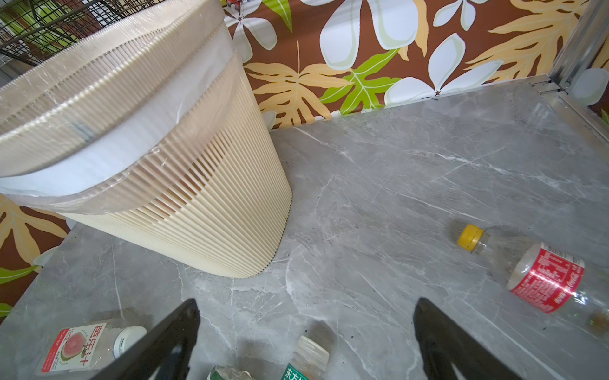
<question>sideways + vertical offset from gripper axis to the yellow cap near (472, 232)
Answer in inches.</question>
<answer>right 8.1 inches, down 2.9 inches</answer>
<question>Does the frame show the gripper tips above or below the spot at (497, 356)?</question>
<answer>above</answer>
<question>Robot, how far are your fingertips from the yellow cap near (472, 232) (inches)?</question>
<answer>10.4 inches</answer>
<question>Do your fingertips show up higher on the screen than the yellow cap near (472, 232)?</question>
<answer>no</answer>
